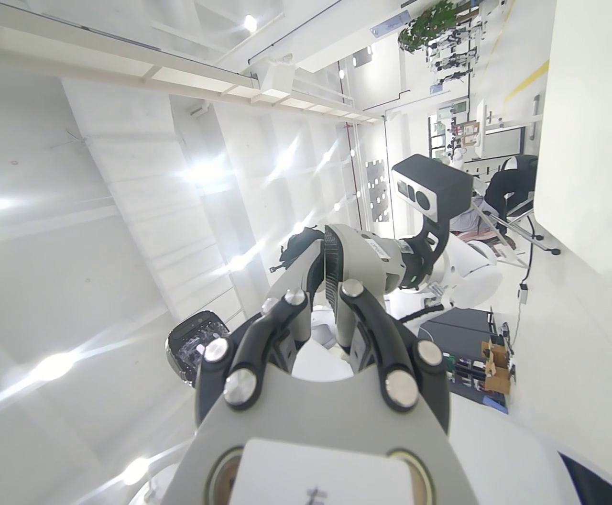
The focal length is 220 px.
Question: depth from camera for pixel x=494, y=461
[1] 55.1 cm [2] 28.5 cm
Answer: [2] 28.5 cm

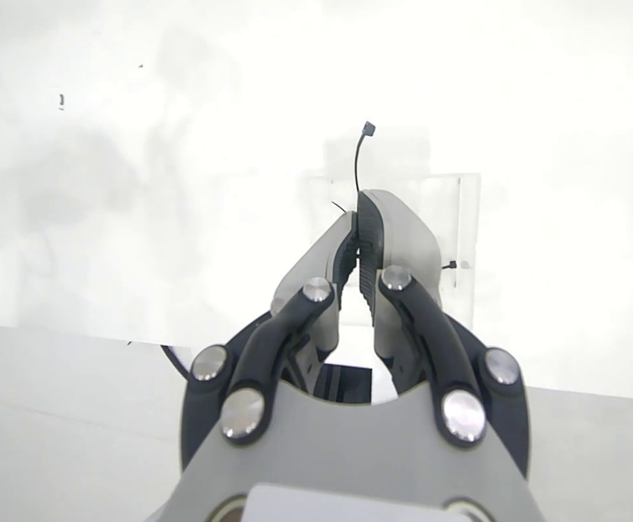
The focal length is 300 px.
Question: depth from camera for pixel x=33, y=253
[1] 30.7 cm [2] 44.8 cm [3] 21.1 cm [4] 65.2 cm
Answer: [1] 30.7 cm

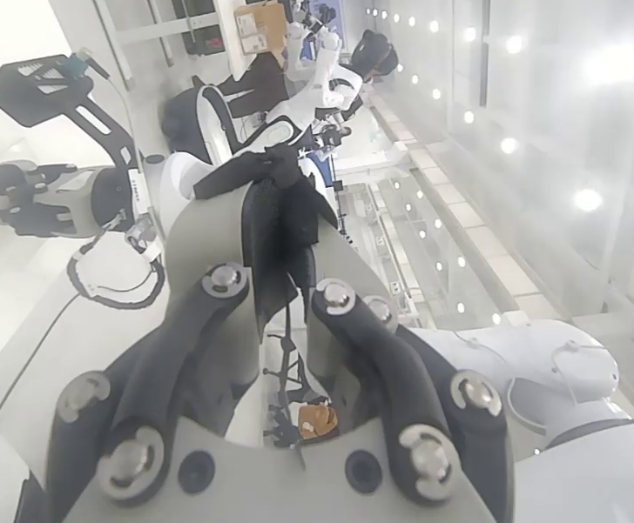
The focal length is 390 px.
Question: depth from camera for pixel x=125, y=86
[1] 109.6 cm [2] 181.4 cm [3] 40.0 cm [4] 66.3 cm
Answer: [2] 181.4 cm

